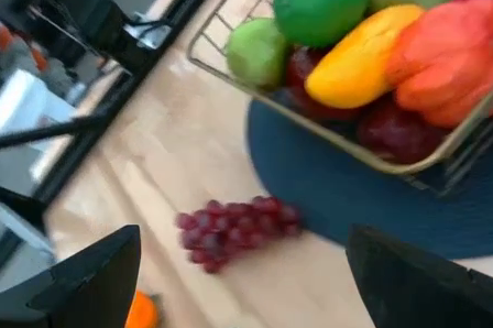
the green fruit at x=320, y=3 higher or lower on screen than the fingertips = higher
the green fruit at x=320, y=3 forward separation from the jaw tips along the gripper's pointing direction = 20 centimetres
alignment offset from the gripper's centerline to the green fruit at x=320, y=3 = right by 7 centimetres, up by 8 centimetres
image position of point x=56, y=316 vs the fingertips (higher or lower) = lower
